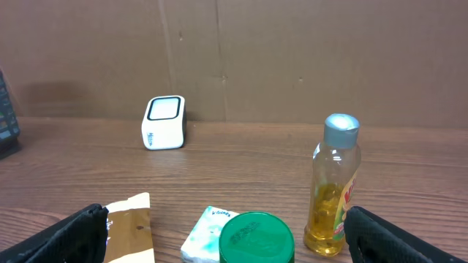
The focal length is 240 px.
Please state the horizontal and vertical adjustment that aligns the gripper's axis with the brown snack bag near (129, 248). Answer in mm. left: 99 mm; down: 126 mm
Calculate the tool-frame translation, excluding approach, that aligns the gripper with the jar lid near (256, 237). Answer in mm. right: 21 mm; down: 101 mm
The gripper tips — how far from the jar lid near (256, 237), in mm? 130 mm
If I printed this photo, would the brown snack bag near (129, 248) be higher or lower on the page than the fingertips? lower
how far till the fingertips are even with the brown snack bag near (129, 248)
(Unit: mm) 85 mm
